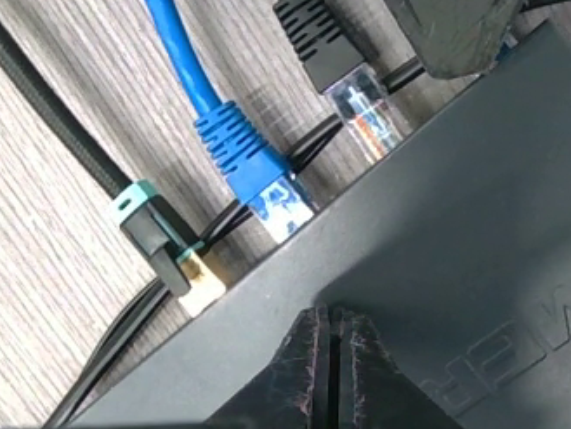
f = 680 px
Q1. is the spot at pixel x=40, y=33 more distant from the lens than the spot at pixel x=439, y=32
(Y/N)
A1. Y

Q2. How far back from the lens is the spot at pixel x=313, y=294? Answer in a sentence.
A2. The spot at pixel x=313, y=294 sits 14.9 centimeters from the camera.

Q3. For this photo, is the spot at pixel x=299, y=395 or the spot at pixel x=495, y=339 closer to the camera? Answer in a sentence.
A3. When the spot at pixel x=299, y=395 and the spot at pixel x=495, y=339 are compared by distance to the camera, the closer is the spot at pixel x=299, y=395.

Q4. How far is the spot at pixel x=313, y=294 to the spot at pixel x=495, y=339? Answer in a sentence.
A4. The Euclidean distance from the spot at pixel x=313, y=294 to the spot at pixel x=495, y=339 measures 4.1 centimeters.

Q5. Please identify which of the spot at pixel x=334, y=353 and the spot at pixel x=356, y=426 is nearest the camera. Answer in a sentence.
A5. Of the spot at pixel x=334, y=353 and the spot at pixel x=356, y=426, the shallower in depth is the spot at pixel x=356, y=426.

